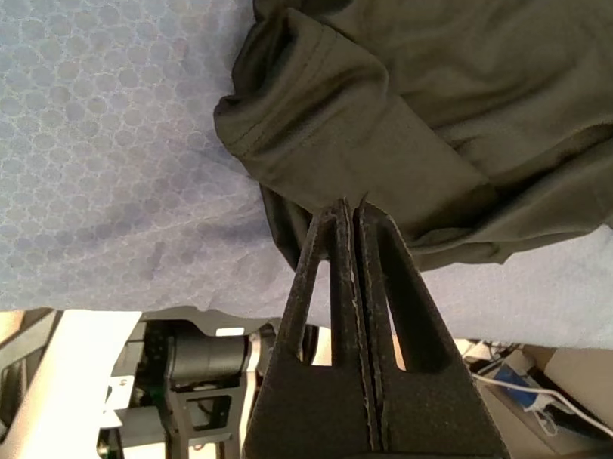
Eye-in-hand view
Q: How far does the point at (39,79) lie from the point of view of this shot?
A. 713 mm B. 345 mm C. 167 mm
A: C
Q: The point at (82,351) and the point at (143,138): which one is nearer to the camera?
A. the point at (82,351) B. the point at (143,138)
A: B
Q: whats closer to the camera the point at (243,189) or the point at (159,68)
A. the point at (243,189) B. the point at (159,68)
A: B
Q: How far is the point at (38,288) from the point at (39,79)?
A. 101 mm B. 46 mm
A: A
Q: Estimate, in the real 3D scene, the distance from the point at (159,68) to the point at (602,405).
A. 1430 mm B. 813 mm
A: A
